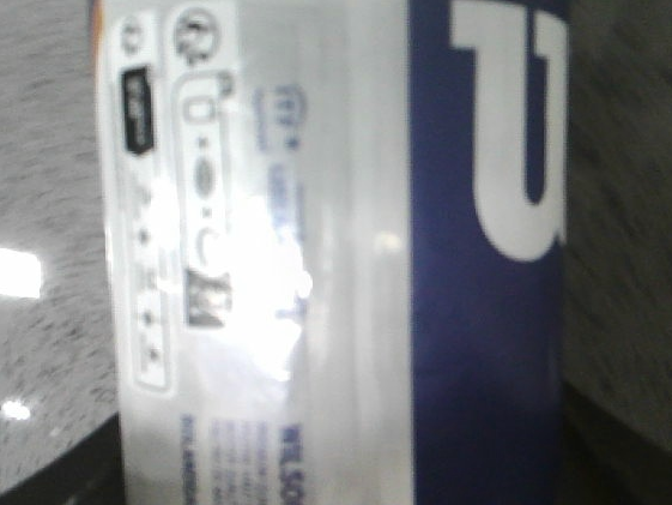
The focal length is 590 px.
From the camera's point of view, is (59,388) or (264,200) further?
(59,388)

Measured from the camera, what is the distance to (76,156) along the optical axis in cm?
19.7

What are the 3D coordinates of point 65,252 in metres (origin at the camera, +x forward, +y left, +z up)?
(0.200, 0.091, 0.000)

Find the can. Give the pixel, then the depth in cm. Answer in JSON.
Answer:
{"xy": [320, 209], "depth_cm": 5.7}

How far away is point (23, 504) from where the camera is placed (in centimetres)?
6.4

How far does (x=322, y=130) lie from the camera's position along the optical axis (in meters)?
0.056

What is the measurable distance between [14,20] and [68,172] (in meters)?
0.055

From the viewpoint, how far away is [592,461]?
0.069 m

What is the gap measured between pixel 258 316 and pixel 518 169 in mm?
31

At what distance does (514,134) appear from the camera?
0.201 ft

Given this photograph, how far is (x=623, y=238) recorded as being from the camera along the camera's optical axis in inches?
5.96

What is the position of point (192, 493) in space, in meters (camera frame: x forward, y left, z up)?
(0.063, 0.015, -0.025)

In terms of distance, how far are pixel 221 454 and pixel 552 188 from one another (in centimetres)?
4.6

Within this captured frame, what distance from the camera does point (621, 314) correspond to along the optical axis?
15.3cm

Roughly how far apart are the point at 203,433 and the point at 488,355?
3.1 cm

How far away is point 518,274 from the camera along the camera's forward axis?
63mm

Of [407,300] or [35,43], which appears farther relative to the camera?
[35,43]

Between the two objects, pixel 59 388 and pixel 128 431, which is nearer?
pixel 128 431
